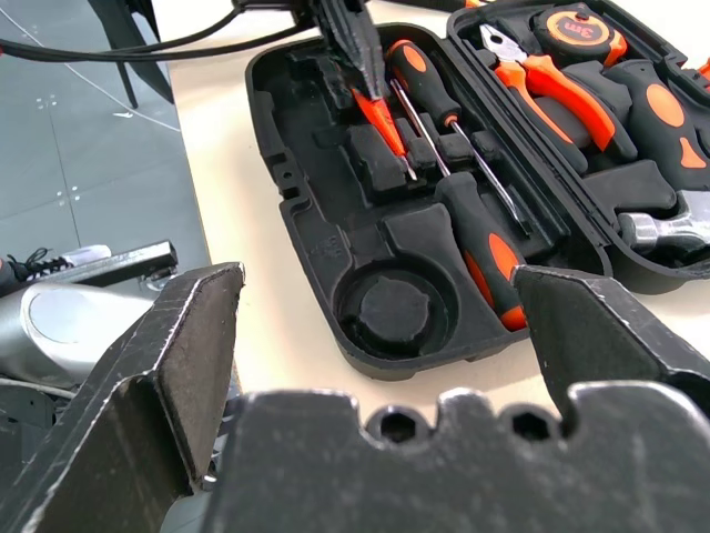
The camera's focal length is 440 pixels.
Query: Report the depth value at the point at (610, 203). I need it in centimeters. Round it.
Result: It's roughly 23 centimeters from the lens.
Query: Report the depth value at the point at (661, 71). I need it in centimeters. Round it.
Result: It's roughly 29 centimeters from the lens.
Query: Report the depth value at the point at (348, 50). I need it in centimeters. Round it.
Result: It's roughly 27 centimeters from the lens.
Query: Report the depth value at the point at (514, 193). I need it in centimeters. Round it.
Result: It's roughly 25 centimeters from the lens.
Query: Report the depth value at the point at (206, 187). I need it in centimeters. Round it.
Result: It's roughly 27 centimeters from the lens.
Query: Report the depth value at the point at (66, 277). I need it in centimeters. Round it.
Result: It's roughly 93 centimeters from the lens.
